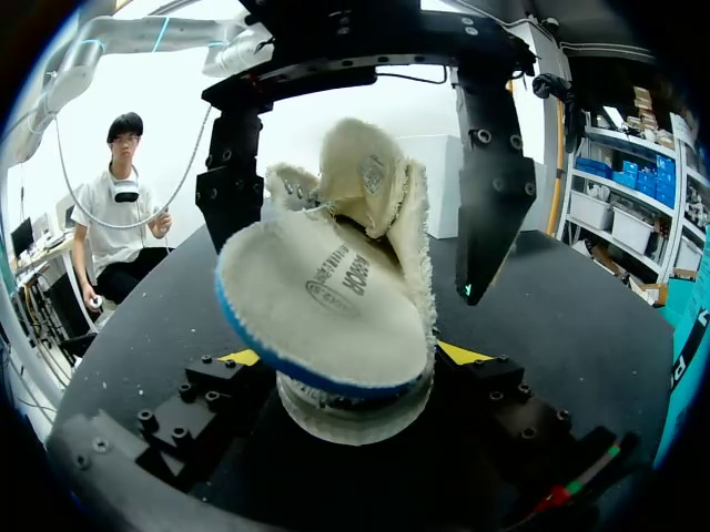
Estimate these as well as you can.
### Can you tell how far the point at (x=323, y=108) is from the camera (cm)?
114.6 cm

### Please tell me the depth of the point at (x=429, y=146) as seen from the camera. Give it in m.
0.278 m

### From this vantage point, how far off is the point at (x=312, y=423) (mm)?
73 mm

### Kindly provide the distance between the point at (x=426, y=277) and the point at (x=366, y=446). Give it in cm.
7.8 cm

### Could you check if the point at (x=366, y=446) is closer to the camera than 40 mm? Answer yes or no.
no

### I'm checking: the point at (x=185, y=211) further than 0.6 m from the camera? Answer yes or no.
yes

